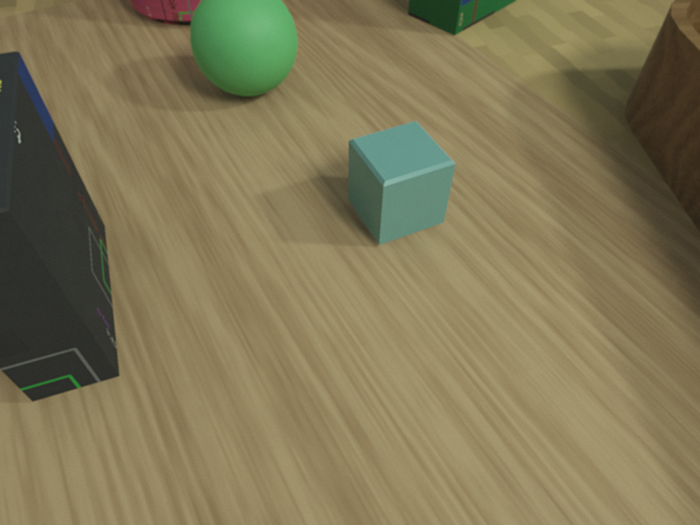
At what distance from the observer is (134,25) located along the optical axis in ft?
1.177

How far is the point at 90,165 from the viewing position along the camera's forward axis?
26.6 cm

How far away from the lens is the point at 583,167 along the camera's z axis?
0.877 ft

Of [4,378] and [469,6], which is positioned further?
[469,6]

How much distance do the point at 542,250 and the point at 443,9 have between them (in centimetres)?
19.7

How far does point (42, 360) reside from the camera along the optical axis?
17.1cm

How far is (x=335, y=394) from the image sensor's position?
0.188 metres

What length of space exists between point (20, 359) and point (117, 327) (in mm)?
40

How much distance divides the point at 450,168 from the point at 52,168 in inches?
5.65

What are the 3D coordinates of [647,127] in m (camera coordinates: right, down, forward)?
(0.151, -0.069, 0.273)

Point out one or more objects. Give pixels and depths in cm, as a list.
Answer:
- ball (243, 44): 26.4 cm
- block (399, 181): 20.7 cm

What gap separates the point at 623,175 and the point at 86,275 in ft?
0.798

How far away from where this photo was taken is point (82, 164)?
0.266 metres

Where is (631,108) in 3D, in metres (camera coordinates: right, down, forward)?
(0.151, -0.083, 0.289)

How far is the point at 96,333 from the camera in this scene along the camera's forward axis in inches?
6.92

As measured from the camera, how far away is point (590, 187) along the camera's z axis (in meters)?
0.258

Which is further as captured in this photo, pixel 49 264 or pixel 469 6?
pixel 469 6

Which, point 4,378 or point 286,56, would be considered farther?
point 286,56
